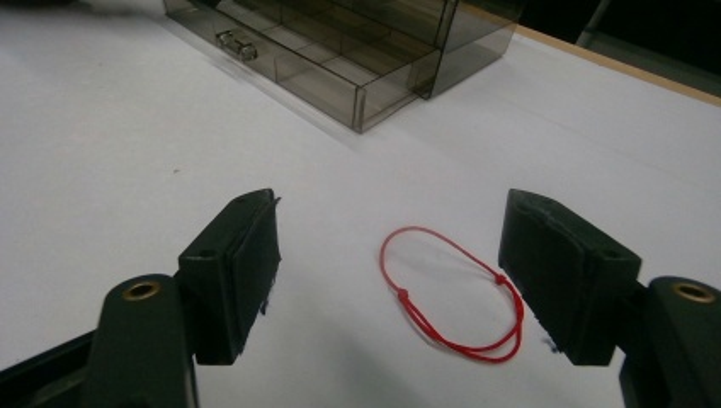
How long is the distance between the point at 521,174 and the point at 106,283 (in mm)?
213

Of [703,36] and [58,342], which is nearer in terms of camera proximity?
[58,342]

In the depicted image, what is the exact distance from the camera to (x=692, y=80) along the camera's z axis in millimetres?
1259

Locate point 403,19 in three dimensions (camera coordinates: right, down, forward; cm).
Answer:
(3.0, -12.4, 24.6)

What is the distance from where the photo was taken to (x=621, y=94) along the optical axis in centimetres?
31.5

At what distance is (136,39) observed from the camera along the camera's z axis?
277 millimetres

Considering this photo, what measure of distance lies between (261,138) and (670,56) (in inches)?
62.91

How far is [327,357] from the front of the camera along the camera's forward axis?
0.130 m

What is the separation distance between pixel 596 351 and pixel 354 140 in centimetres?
16.9

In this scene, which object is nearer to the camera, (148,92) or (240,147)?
(240,147)

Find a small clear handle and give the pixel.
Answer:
[235,45]

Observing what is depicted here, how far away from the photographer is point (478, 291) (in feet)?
0.518

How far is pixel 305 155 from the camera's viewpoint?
206 millimetres

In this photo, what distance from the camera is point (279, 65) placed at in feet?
0.779

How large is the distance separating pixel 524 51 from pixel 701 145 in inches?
6.34

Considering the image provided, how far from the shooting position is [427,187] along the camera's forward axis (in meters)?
0.200

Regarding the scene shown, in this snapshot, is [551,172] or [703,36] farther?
[703,36]

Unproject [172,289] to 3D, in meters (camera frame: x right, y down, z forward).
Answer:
(-0.033, 0.015, 0.065)
